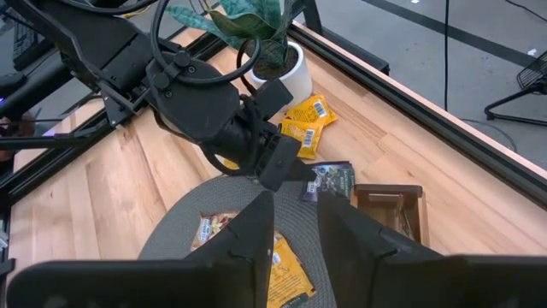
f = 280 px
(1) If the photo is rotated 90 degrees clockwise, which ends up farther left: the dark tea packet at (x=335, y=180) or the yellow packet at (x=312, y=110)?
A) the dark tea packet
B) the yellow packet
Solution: A
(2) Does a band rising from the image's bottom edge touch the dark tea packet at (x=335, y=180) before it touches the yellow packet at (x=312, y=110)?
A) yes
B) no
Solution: A
